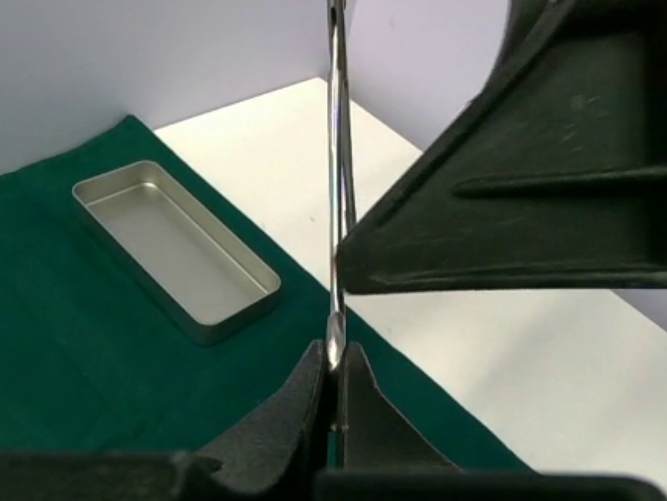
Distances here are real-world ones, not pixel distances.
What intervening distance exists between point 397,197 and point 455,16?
2.073ft

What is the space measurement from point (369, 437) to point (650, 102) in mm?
97

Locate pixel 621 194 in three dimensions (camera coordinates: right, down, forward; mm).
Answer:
(65, -13, 132)

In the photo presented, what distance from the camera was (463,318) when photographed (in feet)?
1.90

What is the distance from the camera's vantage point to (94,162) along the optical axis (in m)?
0.61

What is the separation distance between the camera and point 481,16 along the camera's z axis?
26.77 inches

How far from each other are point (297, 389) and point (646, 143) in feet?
0.30

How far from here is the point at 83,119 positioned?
23.83 inches

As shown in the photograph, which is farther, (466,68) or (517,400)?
(466,68)

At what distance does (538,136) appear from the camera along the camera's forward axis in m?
0.13

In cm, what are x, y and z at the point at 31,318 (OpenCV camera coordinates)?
(-23.8, 5.5, 48.3)

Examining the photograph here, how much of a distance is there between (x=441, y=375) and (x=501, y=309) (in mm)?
116

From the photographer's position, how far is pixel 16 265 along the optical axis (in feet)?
1.68

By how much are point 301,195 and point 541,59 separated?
528 mm

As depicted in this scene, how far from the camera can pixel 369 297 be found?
1.887 feet

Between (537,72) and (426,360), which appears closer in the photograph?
(537,72)

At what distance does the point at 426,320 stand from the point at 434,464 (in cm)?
50.1

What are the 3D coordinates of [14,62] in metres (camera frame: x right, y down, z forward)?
(-0.269, -0.158, 0.526)

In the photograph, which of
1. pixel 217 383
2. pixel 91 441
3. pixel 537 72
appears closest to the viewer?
pixel 537 72

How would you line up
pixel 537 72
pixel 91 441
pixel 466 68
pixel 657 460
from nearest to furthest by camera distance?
1. pixel 537 72
2. pixel 91 441
3. pixel 657 460
4. pixel 466 68

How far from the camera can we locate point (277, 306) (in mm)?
541

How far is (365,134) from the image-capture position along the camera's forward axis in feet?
2.50

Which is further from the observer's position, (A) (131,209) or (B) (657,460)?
(A) (131,209)
